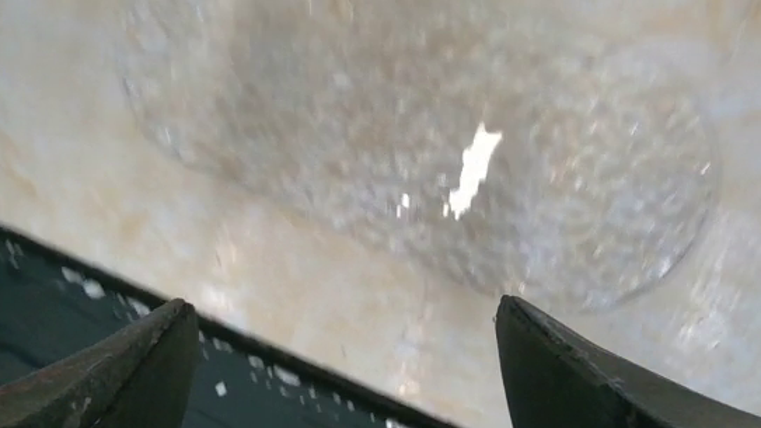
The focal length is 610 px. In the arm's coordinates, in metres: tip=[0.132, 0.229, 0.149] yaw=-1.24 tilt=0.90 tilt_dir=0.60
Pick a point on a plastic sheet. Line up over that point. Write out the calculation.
Plastic sheet: pixel (446, 124)
Going straight down, the gripper lands at: (446, 266)
Offset right in the image ≈ 0.000 m
Offset up in the image ≈ 0.065 m
Image right, in the arm's axes = (cos(yaw), sin(yaw)) = (cos(-1.24), sin(-1.24)) = (0.325, -0.946)
Image up, in the arm's axes = (-sin(yaw), cos(yaw)) = (0.946, 0.325)
Move = offset right * image right + offset up * image up = 0.000 * (0.325, -0.946) + 0.065 * (0.946, 0.325) = (0.061, 0.021) m
New position = tip + move = (0.132, 0.229) + (0.061, 0.021) = (0.193, 0.250) m
Length of the move = sqrt(0.061^2 + 0.021^2) = 0.065 m
Lined up before the move (within 0.02 m)? 0.065 >= 0.02, so no
